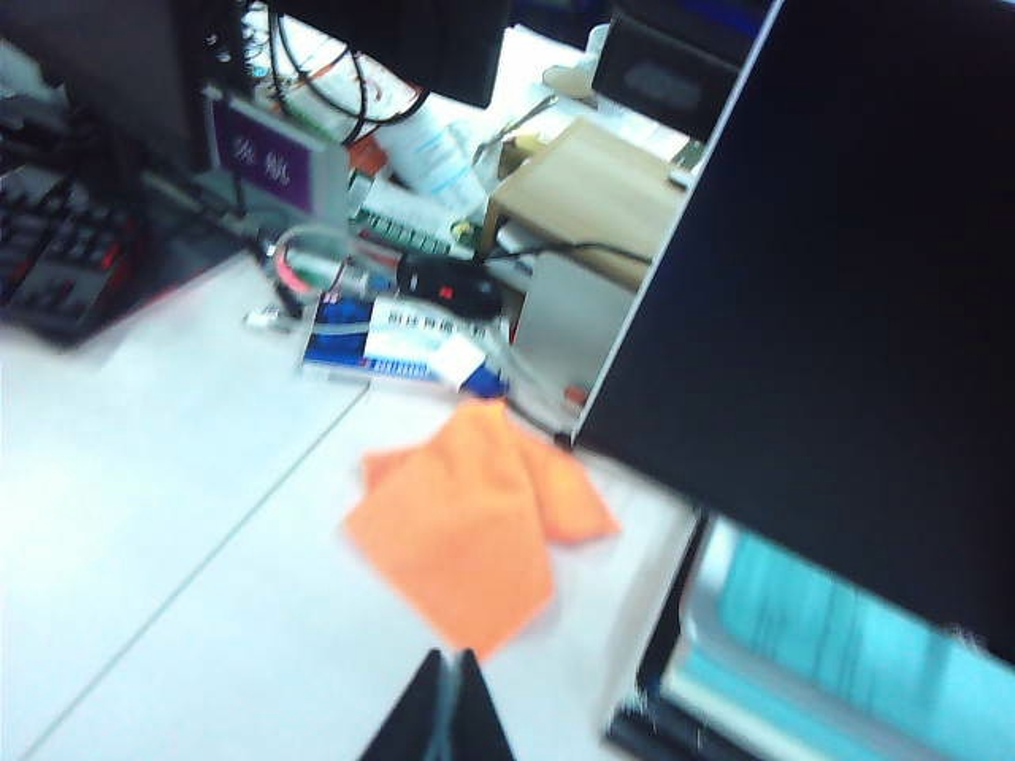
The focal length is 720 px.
(1) How wide must the gripper open to fit around the rag?
Solution: 187 millimetres
